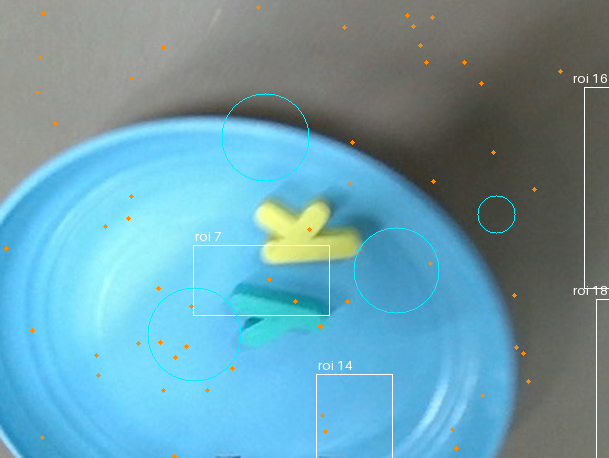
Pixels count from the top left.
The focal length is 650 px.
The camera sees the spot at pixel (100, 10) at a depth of 8.2 inches.
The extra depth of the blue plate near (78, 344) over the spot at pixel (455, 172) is 1.3 inches.
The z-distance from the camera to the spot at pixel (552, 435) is 10.2 inches.
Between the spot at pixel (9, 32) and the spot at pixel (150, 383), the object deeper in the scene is the spot at pixel (150, 383).
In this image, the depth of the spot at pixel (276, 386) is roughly 9.9 inches.
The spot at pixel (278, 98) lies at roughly 8.4 inches from the camera.
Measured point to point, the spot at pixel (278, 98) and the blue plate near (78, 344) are 4.8 inches apart.
